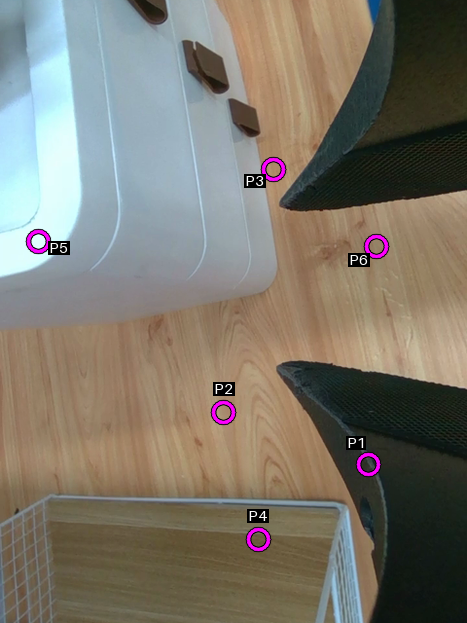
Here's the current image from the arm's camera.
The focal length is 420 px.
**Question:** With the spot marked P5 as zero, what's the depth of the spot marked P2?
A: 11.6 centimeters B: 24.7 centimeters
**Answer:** B

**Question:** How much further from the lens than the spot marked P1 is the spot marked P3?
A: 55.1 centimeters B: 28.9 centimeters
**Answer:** B

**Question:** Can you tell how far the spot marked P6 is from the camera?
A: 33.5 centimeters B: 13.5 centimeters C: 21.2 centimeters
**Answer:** A

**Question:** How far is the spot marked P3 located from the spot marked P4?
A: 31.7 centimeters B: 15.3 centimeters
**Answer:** A

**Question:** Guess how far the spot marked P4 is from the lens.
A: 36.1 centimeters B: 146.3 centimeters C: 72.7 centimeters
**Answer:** A

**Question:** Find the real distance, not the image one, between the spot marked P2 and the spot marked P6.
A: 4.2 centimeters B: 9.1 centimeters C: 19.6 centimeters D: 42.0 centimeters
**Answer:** C

